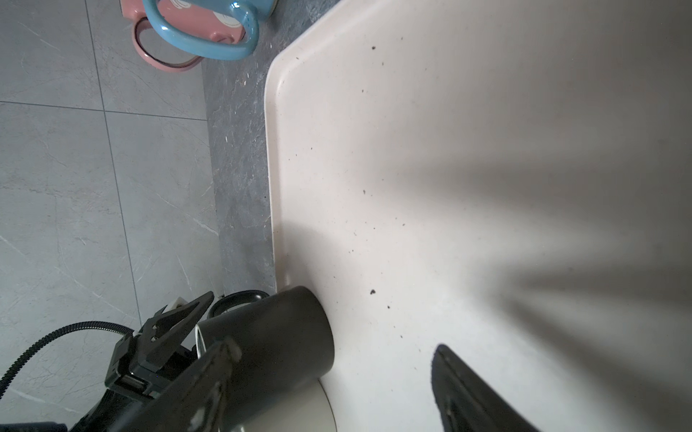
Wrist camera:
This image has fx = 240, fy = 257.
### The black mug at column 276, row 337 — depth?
Around 19.1 cm.

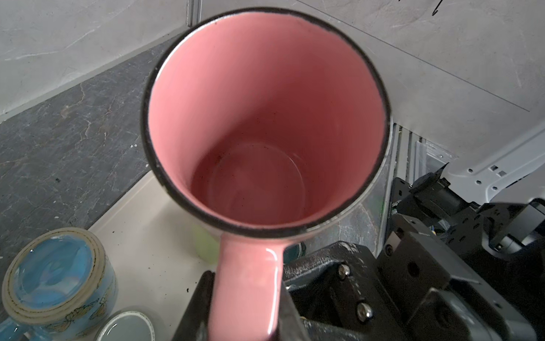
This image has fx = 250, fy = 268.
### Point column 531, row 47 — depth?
Around 56.5 cm.

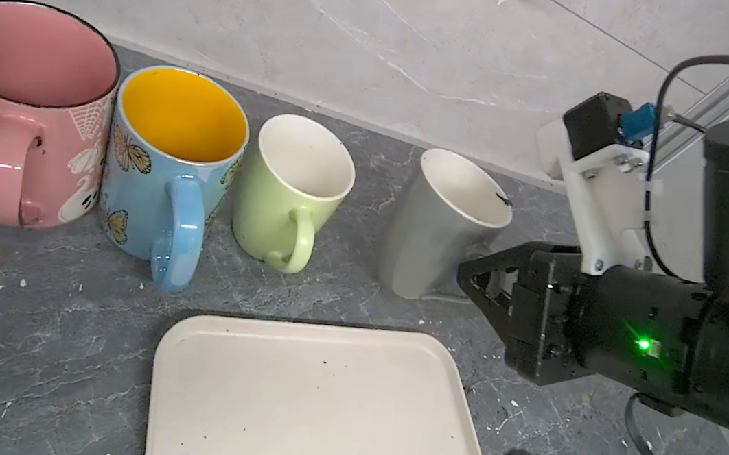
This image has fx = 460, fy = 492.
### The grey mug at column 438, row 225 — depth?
Around 34.8 cm.

